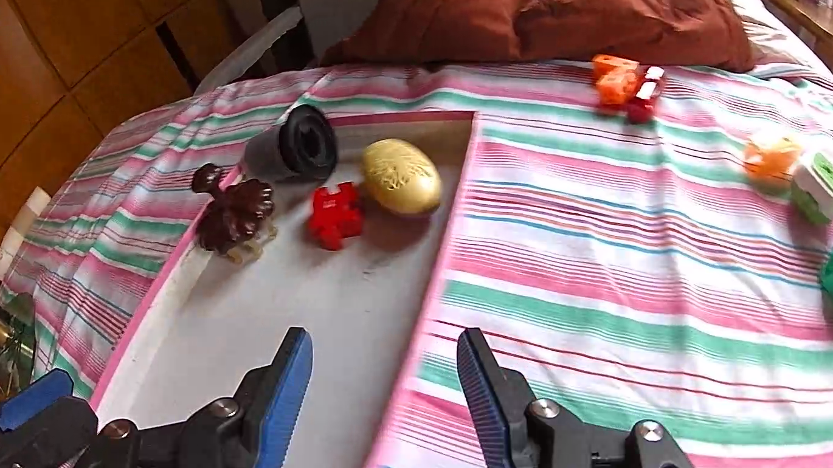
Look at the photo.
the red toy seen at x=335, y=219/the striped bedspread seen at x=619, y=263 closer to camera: striped bedspread
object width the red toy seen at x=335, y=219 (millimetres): 35
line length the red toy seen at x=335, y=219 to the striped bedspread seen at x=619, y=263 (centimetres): 17.0
